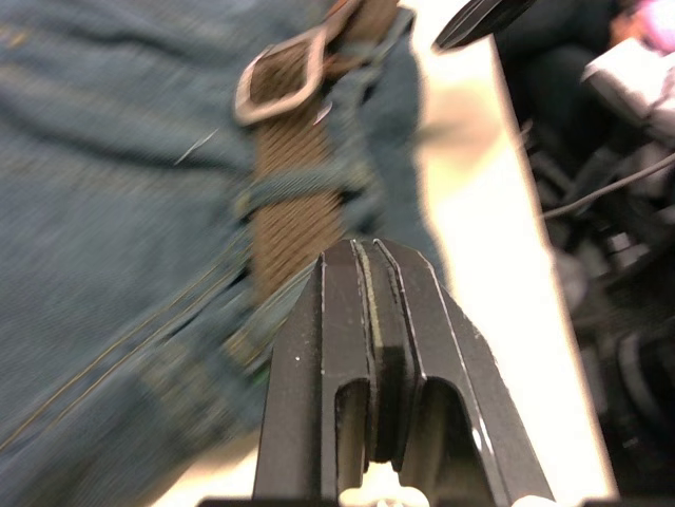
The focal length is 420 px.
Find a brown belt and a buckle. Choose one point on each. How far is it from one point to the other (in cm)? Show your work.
Brown belt: pixel (280, 97), depth ≈ 20.3 cm
Buckle: pixel (249, 111), depth ≈ 20.3 cm
Gap across the image ≈ 1.6 cm
Depth gap = 20.3 − 20.3 = 0.0 cm
Straight-line distance = √(gap across the image² + depth gap²) = √(1.6² + 0.0²) = 1.6 cm
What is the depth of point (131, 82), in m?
0.22
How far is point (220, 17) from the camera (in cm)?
27.5
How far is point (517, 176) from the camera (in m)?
0.28
